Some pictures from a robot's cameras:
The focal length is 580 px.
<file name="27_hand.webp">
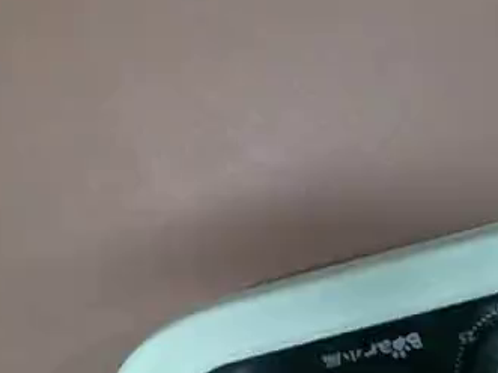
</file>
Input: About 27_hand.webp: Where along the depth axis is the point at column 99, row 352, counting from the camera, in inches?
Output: Depth: 9.2 in.
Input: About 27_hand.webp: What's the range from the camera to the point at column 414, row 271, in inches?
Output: Somewhere near 6.7 in.
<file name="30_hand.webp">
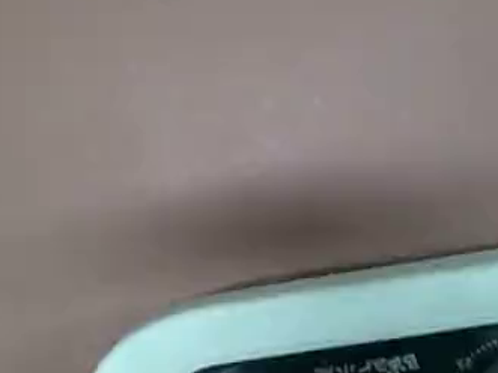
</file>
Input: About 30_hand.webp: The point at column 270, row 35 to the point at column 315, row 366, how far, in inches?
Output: Roughly 4.8 in in a straight line.
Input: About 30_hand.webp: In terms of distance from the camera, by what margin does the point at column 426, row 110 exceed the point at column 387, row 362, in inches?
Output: It's 2.1 in farther away.
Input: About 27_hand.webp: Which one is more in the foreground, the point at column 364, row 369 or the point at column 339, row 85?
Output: Going with the point at column 364, row 369.
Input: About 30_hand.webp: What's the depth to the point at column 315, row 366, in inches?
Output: Roughly 6.5 in from the viewpoint.
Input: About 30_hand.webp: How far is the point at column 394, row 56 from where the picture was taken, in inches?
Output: Estimated at 8.5 in.
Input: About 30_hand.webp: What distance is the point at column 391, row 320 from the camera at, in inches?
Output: Maybe 6.4 in.
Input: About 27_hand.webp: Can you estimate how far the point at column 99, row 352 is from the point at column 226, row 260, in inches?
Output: I get 2.5 in.
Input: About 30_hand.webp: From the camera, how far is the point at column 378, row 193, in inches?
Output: 8.6 in, roughly.
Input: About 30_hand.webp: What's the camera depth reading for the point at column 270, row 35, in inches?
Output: Roughly 8.7 in.
